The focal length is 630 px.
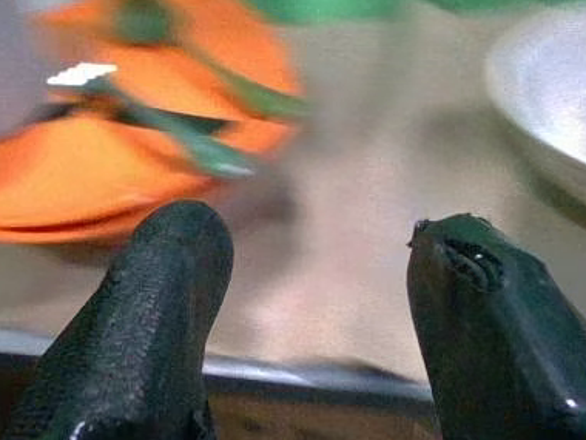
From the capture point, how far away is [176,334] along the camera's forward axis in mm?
68

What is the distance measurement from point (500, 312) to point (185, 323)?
0.116ft

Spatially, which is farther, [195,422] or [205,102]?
[205,102]

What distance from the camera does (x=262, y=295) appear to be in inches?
11.02

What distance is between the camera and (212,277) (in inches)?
3.58

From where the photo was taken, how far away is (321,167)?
340mm

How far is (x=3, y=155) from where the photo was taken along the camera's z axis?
0.942ft

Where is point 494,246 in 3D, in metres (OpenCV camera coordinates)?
(0.026, 0.003, 0.082)

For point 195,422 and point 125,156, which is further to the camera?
point 125,156

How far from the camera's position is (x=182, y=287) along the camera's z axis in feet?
0.242

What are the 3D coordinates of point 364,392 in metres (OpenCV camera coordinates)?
(0.027, 0.066, 0.246)

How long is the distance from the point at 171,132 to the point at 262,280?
0.259ft

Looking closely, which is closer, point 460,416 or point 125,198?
point 460,416

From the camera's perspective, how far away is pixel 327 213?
1.024 feet

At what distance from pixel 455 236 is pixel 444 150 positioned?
0.845 ft

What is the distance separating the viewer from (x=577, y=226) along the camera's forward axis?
28.4cm

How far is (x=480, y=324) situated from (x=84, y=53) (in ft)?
1.056

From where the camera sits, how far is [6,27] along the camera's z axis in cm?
27.2

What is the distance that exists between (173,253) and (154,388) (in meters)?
0.021

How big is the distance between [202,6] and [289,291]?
18.4 cm

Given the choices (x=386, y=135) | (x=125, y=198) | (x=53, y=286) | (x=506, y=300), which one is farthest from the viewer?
(x=386, y=135)

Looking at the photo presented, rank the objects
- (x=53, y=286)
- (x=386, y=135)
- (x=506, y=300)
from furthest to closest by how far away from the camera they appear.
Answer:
(x=386, y=135) > (x=53, y=286) > (x=506, y=300)

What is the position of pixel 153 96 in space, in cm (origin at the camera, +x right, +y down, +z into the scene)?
(-7.2, -6.4, 31.8)
